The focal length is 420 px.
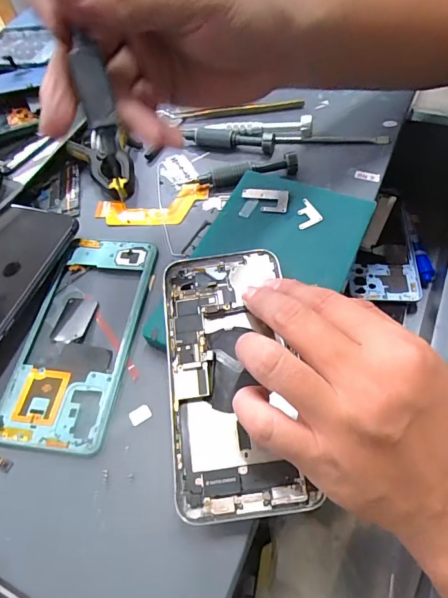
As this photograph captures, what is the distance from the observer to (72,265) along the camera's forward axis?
0.33m

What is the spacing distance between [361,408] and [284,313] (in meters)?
0.06

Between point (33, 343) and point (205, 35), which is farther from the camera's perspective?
point (33, 343)

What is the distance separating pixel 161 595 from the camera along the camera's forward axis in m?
0.21

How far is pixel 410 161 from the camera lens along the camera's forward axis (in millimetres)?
480

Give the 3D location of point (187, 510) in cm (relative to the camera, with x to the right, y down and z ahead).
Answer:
(-1.9, 11.0, 21.5)

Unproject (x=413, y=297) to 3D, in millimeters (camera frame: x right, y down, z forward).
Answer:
(205, -2, 448)

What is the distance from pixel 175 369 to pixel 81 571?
11.5 centimetres

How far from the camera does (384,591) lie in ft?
0.92

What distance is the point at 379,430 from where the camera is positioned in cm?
18.1

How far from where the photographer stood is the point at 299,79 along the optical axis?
274 mm

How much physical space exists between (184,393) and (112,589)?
104 millimetres

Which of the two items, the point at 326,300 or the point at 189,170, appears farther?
the point at 189,170

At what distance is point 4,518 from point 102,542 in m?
0.06

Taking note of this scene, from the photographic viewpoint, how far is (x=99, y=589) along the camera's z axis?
0.21 meters

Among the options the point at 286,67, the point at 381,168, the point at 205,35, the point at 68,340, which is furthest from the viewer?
the point at 381,168

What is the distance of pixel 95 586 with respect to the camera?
0.701 ft

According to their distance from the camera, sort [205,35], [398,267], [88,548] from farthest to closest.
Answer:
[398,267] > [88,548] > [205,35]

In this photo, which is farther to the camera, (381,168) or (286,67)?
(381,168)

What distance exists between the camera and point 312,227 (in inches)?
11.86

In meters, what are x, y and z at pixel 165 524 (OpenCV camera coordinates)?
(-0.032, 0.122, 0.225)

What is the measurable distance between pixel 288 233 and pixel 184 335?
11.0cm

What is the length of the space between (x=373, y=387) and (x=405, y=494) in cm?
5.6
